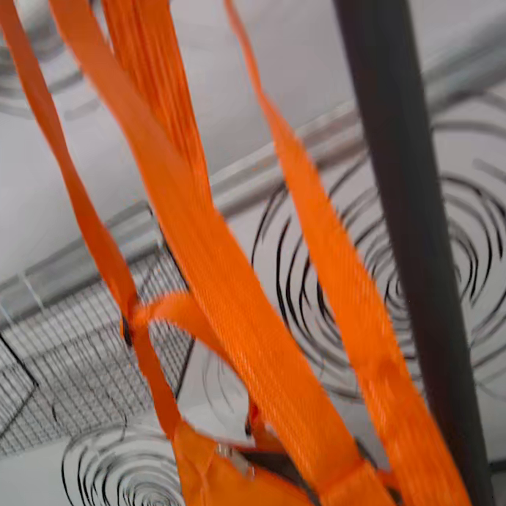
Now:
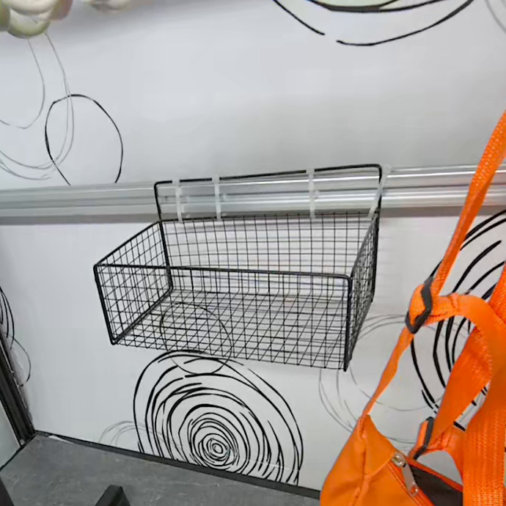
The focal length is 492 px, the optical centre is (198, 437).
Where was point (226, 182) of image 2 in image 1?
[32, 274]
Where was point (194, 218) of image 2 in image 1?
[23, 316]
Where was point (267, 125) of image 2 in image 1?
[47, 209]
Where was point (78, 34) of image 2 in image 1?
out of view
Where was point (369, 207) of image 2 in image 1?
[159, 240]
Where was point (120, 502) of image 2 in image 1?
out of view
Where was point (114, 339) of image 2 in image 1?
out of view
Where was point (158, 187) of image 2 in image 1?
out of view
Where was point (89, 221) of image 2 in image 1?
out of view
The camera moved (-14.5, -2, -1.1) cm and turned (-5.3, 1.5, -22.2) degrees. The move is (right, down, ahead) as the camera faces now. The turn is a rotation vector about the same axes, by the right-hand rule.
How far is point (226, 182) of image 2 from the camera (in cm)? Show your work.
In image 1: (32, 274)
Lens distortion: small, but non-square pixels can throw off triangulation
Depth ~ 55.2 cm
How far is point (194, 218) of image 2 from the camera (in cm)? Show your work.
In image 1: (23, 316)
Lens distortion: small, but non-square pixels can throw off triangulation
Depth ~ 59.8 cm
